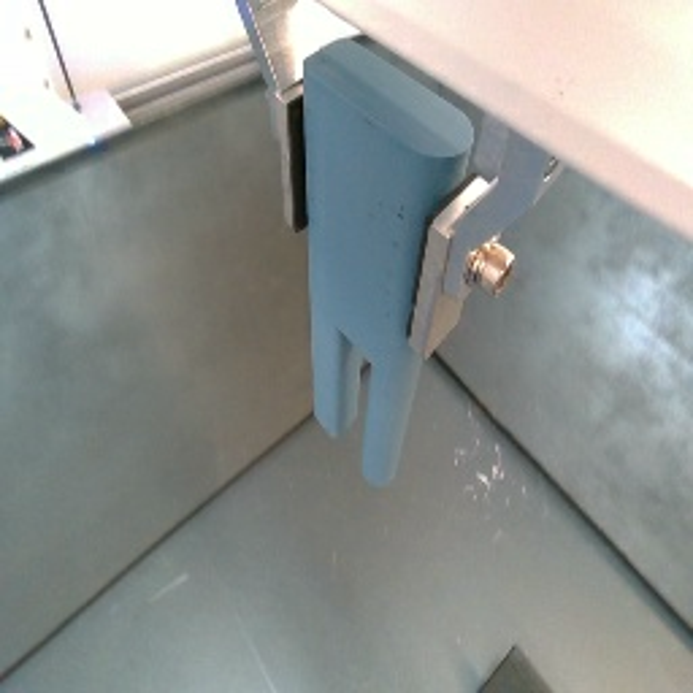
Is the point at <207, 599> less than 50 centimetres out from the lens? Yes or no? Yes.
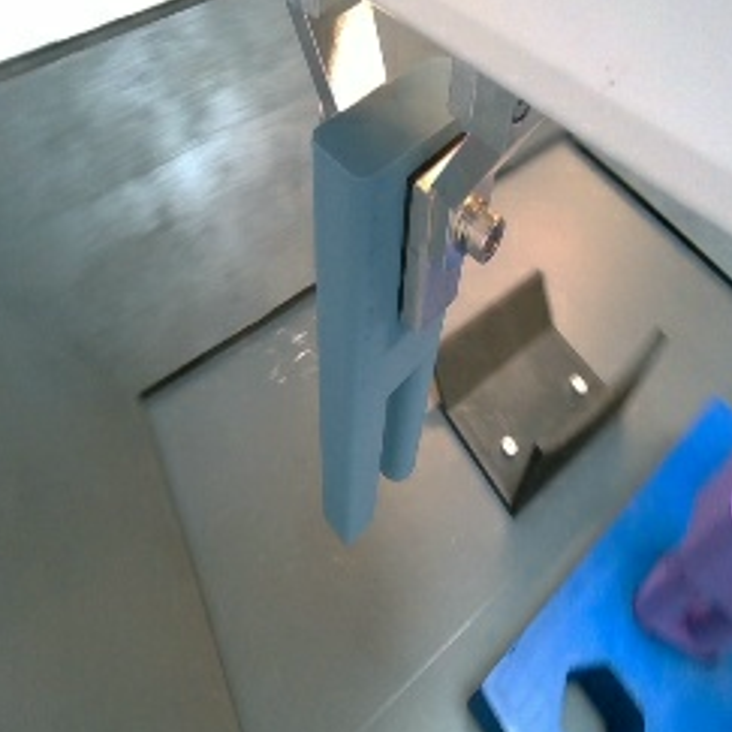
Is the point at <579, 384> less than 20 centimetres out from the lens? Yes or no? No.
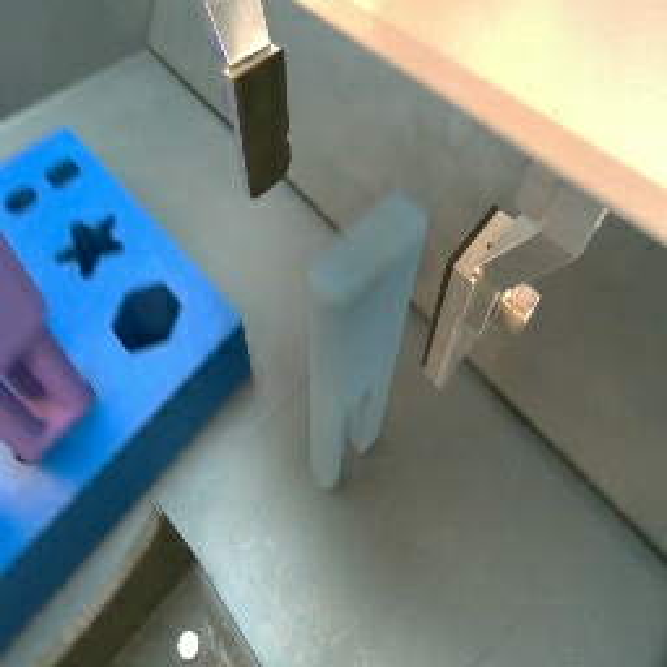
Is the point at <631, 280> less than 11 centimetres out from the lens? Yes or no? No.
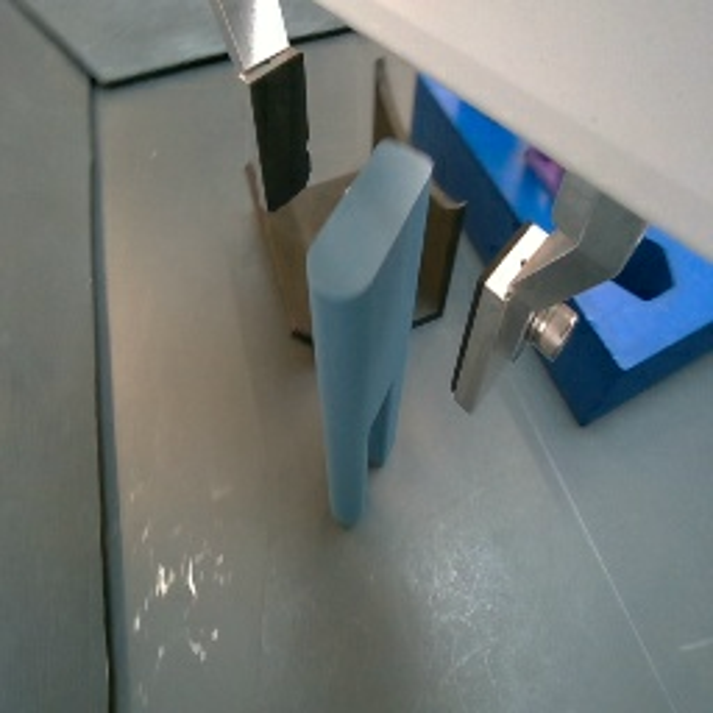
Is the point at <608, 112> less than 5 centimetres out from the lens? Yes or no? No.
